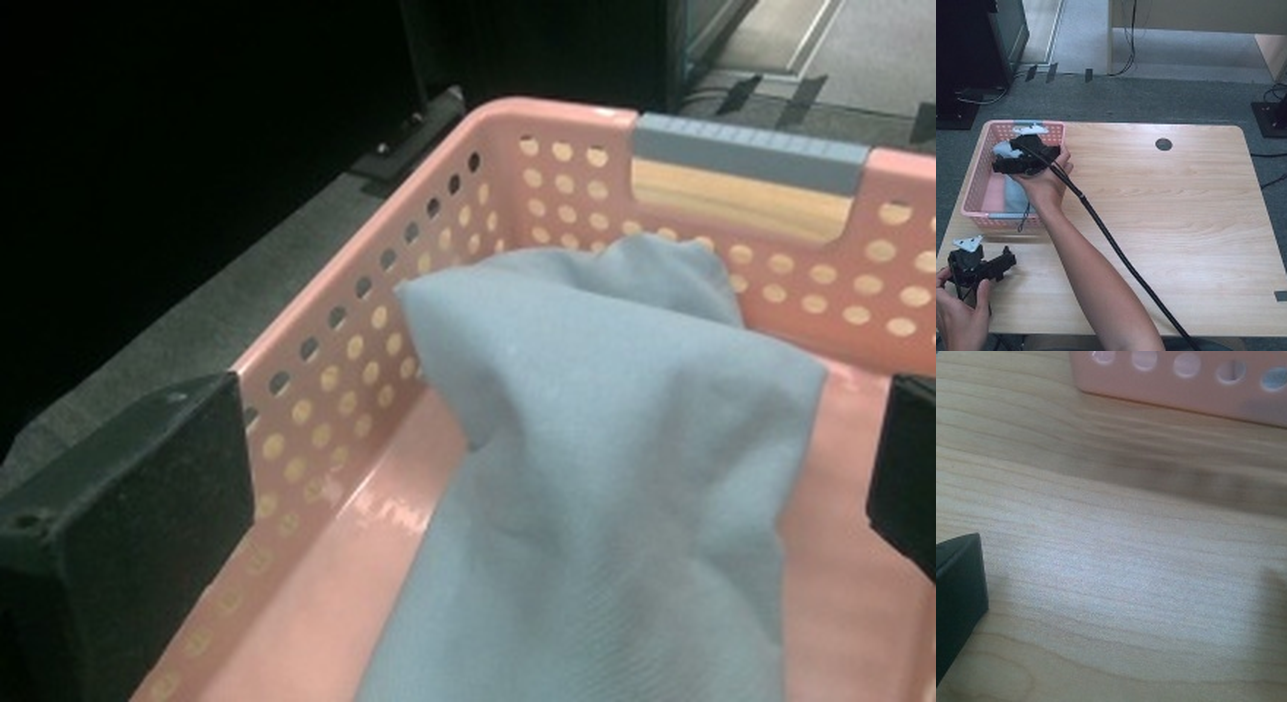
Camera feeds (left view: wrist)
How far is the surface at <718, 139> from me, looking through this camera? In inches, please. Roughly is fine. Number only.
9
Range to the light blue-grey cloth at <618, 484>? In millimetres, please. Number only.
151
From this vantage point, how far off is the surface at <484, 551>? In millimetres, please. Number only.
168
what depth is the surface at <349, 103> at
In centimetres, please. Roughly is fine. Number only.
112
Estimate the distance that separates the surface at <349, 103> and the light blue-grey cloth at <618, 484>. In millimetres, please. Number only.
1104
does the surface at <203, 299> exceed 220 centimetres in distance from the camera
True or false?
False.
